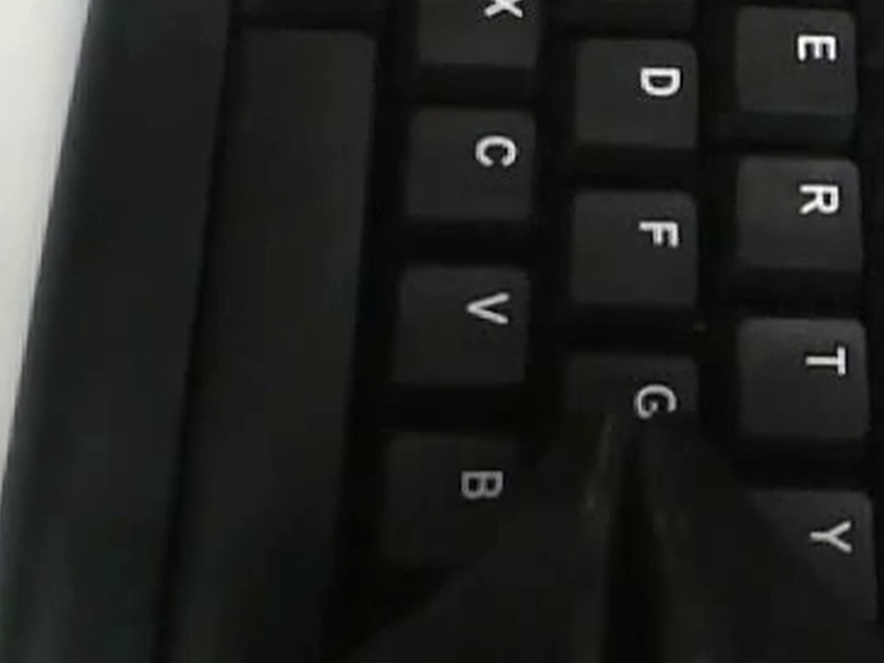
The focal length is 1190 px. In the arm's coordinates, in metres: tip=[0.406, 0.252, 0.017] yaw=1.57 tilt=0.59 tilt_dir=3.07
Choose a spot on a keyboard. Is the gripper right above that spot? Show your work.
Keyboard: pixel (746, 64)
Where the gripper would land: (623, 559)
Gap right in the image ≈ 0.015 m
Gap up in the image ≈ 0.057 m
Image right, in the arm's axes = (cos(yaw), sin(yaw)) = (cos(1.57), sin(1.57)) = (0.001, 1.000)
Image up, in the arm's axes = (-sin(yaw), cos(yaw)) = (-1.000, 0.001)
Move = gap right × image right + gap up × image up = 0.015 × (0.001, 1.000) + 0.057 × (-1.000, 0.001) = (-0.057, 0.015) m
New position = tip + move = (0.406, 0.252) + (-0.057, 0.015) = (0.349, 0.267) m
Length of the move = √((-0.057)² + 0.015²) = 0.059 m
Lined up (within 0.02 m)? 0.059 ≥ 0.02, so no
